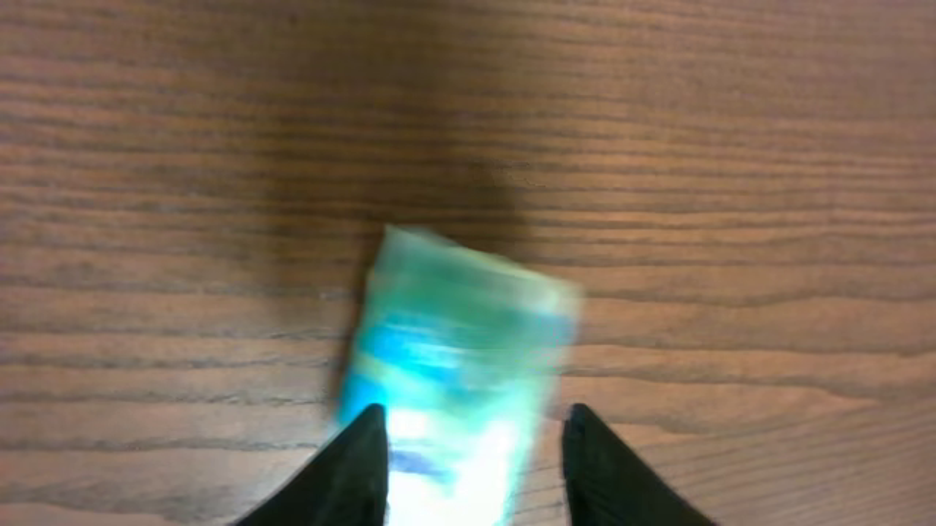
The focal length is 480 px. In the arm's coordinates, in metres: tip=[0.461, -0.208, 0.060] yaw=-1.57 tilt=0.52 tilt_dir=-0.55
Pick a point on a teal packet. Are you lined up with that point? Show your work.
Teal packet: pixel (465, 330)
Going straight down, the gripper lands at: (415, 366)
Gap right in the picture ≈ 0.016 m
Gap up in the picture ≈ 0.011 m
Picture right, in the arm's axes = (cos(yaw), sin(yaw)) = (cos(-1.57), sin(-1.57)) = (0.001, -1.000)
Picture up, in the arm's axes = (-sin(yaw), cos(yaw)) = (1.000, 0.001)
Move = gap right × picture right + gap up × picture up = 0.016 × (0.001, -1.000) + 0.011 × (1.000, 0.001) = (0.011, -0.016) m
New position = tip + move = (0.461, -0.208) + (0.011, -0.016) = (0.472, -0.224) m
Distance to move = √(0.011² + (-0.016)²) = 0.019 m
Lined up (within 0.02 m)? 0.019 < 0.02, so yes
